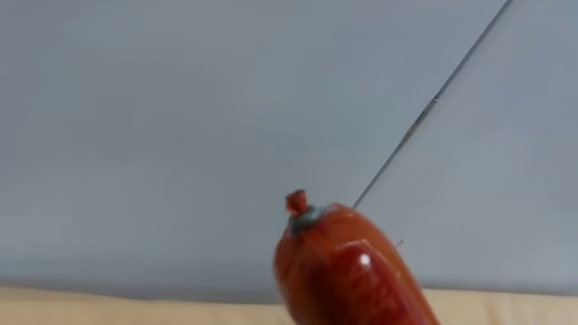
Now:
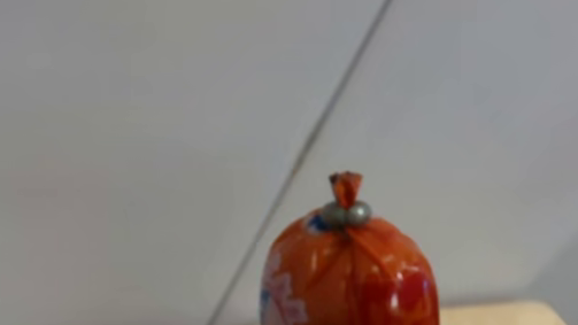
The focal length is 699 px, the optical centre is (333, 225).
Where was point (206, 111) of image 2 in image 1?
[339, 83]
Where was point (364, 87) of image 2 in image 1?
[478, 75]
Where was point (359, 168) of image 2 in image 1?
[458, 149]
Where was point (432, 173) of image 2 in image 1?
[522, 162]
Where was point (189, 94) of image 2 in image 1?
[329, 66]
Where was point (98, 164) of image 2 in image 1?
[242, 120]
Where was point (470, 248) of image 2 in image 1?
[543, 238]
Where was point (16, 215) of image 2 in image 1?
[168, 156]
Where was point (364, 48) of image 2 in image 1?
[485, 39]
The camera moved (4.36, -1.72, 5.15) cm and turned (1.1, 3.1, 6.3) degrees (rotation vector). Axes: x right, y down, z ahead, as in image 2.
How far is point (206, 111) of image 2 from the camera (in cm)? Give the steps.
In image 1: (339, 83)
Lens distortion: small
With the camera's turn undone = (339, 83) rotated by (-1.1, -3.1, -6.3) degrees = (286, 99)
Parallax in x = 286 - 206 = 80 px
Pixels from centre = 286 - 333 = -47 px
Depth = (focal length * move right - pixels from centre * move ahead) / parallax = (699 * 4.36 - (-47) * 5.15) / 80 = (3047.64 - (-242.05)) / 80 = 3289.69 / 80 = 41.1 cm
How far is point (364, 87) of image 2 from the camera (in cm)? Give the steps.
In image 1: (478, 75)
Lens distortion: small
With the camera's turn undone = (478, 75) rotated by (-1.1, -3.1, -6.3) degrees = (422, 78)
Parallax in x = 422 - 364 = 58 px
Pixels from centre = 422 - 333 = 89 px
Depth = (focal length * move right - pixels from centre * move ahead) / parallax = (699 * 4.36 - 89 * 5.15) / 58 = (3047.64 - 458.35) / 58 = 2589.29 / 58 = 44.6 cm
